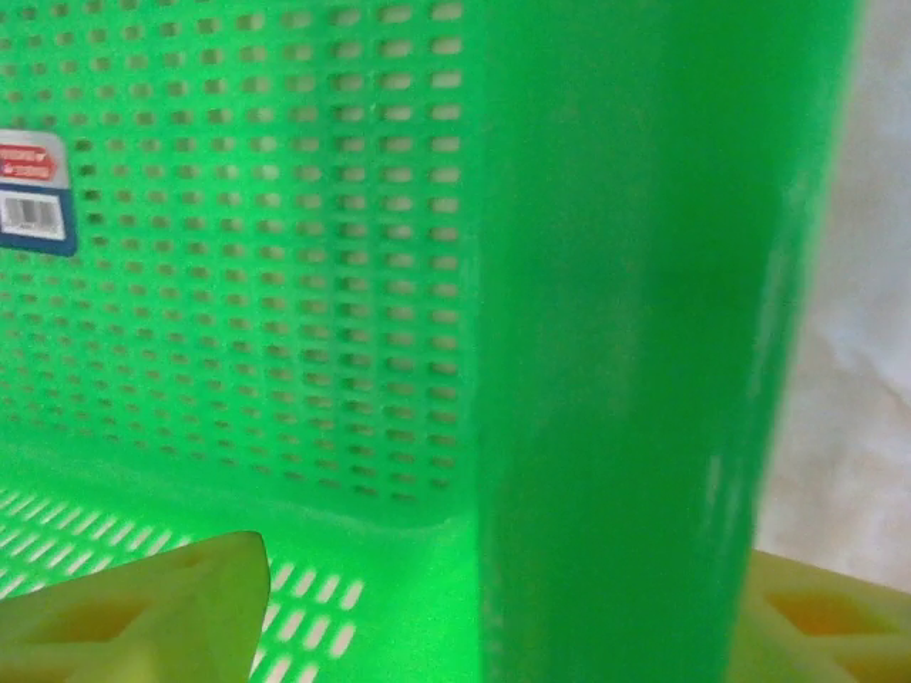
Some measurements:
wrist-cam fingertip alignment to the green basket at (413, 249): Left: 1.1 cm, then up: 3.5 cm
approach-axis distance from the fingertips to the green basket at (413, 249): 6.3 cm
